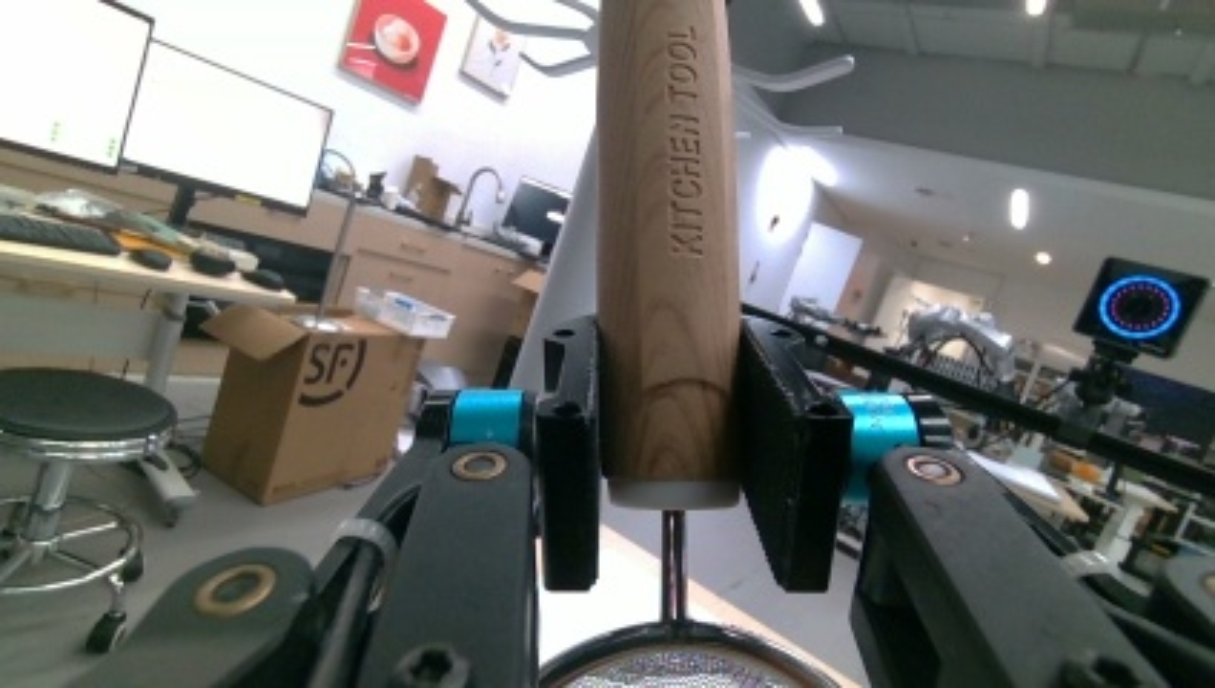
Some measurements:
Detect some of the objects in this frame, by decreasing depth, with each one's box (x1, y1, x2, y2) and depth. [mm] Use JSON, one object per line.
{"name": "computer monitor", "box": [501, 178, 570, 255], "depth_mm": 3719}
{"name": "cardboard box", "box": [404, 155, 461, 221], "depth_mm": 3409}
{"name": "cardboard box", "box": [510, 269, 547, 338], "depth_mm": 3372}
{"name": "red framed picture", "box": [341, 0, 447, 103], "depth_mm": 3124}
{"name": "cardboard box", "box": [203, 304, 424, 505], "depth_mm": 1722}
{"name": "computer monitor", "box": [123, 40, 332, 215], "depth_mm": 1536}
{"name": "black computer mouse", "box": [129, 247, 172, 272], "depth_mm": 1323}
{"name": "computer monitor", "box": [0, 0, 152, 172], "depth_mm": 1296}
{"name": "black keyboard", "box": [0, 212, 120, 255], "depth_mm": 1194}
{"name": "black round stool", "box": [0, 367, 178, 654], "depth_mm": 1021}

